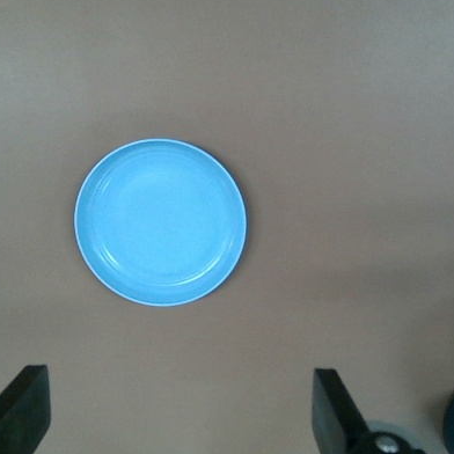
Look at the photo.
how much distance between gripper fingers and the blue plate near (159, 207)
Roughly is fine. Use a full sentence.
The Euclidean distance from the gripper fingertips to the blue plate near (159, 207) is 15 in.
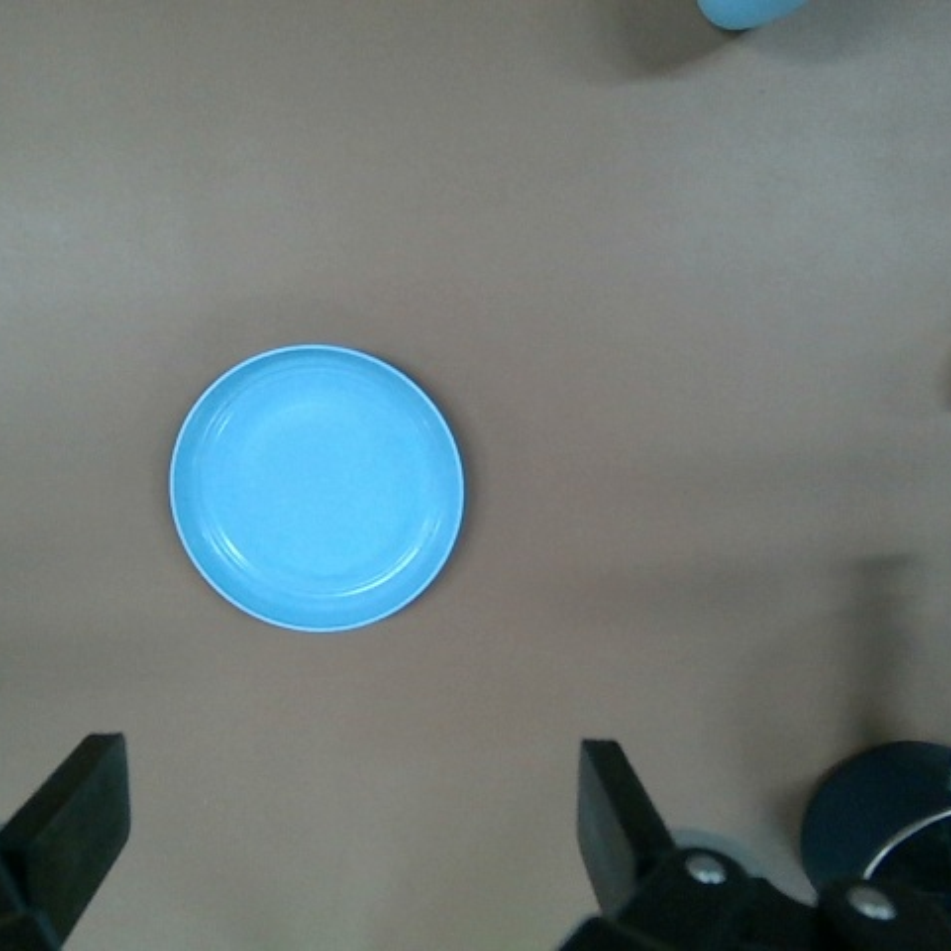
how much distance between gripper fingers and the blue plate near (316, 484)
Roughly is fine. Use a full sentence.
The Euclidean distance from the gripper fingertips to the blue plate near (316, 484) is 15 in.
